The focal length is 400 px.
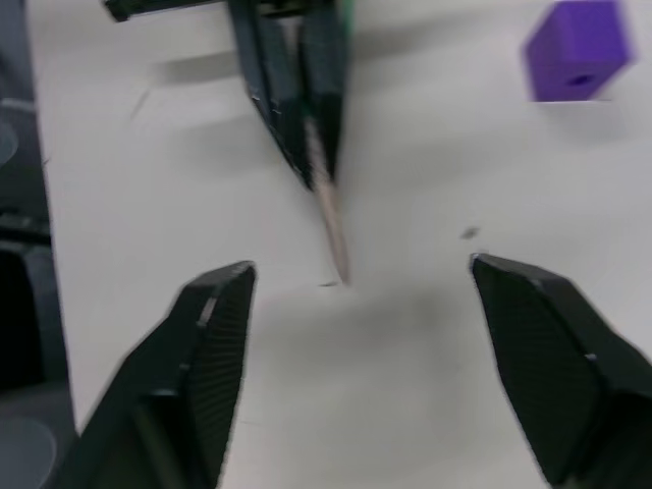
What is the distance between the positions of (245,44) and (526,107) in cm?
12.9

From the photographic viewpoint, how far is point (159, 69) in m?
0.18

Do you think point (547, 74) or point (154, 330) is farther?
point (547, 74)

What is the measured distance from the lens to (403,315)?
0.465 feet

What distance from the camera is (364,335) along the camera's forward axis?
14.0 cm

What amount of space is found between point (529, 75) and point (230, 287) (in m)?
0.17

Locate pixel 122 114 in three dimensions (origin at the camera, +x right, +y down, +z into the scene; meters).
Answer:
(-0.090, -0.055, 0.173)

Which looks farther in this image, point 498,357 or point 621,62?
point 621,62

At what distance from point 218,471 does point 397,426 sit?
6.4 centimetres

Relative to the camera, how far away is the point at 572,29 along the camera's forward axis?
6.19 inches

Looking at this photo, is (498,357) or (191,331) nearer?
(191,331)

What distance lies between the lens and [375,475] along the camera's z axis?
0.375 feet

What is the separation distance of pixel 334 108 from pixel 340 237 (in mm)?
42

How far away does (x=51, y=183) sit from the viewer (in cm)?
16.6

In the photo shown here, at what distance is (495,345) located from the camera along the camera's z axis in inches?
3.61

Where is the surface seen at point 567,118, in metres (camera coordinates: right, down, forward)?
(0.109, -0.055, 0.180)

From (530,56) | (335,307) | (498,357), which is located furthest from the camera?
(530,56)

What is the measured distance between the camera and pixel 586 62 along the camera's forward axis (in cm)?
15.6

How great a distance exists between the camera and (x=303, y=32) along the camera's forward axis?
128 mm

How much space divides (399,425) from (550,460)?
5.5cm

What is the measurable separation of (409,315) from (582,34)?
0.431 feet

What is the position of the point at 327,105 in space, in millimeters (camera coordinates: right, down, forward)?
(0, -42, 124)

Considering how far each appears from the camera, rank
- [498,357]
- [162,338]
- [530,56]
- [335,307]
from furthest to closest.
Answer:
[530,56] > [335,307] > [498,357] > [162,338]
